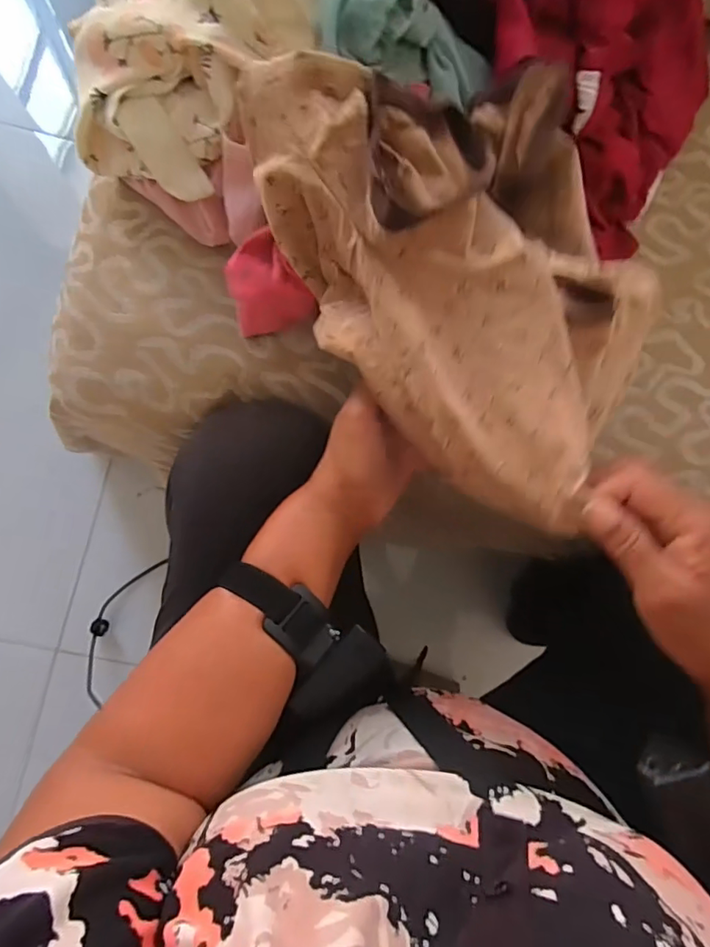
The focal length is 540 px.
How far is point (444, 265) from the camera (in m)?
0.296
